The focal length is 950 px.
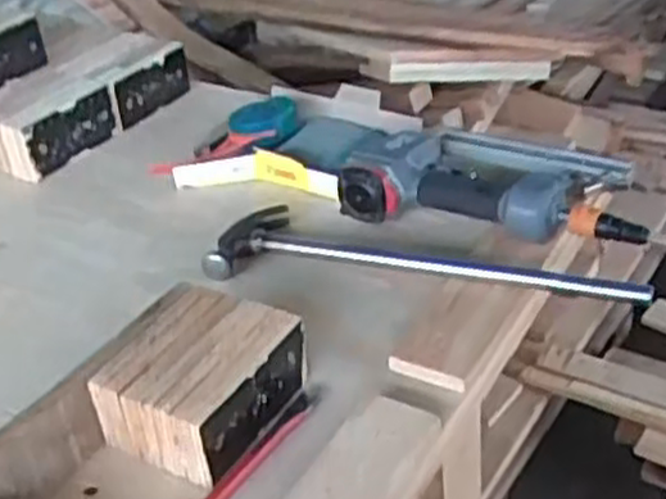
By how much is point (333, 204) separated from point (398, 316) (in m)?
0.193

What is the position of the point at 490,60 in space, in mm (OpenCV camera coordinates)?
(254, -303, 1510)

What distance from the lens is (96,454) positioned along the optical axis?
25.42 inches

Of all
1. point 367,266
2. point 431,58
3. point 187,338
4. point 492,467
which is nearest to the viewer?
point 187,338

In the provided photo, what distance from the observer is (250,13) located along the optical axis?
1813 millimetres

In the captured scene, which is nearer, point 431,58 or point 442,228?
point 442,228

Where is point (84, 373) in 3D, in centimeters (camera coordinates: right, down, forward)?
(-16.0, 8.1, 62.7)

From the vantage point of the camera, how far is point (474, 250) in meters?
0.800

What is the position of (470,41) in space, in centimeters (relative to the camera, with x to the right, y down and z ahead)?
(22.2, -33.6, 152.0)

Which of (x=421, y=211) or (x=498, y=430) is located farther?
(x=498, y=430)

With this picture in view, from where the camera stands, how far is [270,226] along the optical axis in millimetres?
840

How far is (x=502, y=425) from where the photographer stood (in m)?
1.244

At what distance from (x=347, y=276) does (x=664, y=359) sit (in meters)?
0.726

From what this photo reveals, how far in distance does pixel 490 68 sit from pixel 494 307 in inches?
33.52

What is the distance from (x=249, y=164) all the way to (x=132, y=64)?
23.1cm

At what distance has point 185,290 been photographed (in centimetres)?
69.2

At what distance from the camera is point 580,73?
2.023 metres

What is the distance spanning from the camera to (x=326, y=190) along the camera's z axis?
89.3cm

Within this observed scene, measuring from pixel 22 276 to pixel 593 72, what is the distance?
1543 mm

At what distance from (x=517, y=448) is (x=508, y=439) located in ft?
0.055

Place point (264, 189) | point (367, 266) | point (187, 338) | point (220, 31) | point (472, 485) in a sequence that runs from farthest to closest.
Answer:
point (220, 31) → point (472, 485) → point (264, 189) → point (367, 266) → point (187, 338)

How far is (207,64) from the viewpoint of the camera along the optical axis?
160.8 centimetres
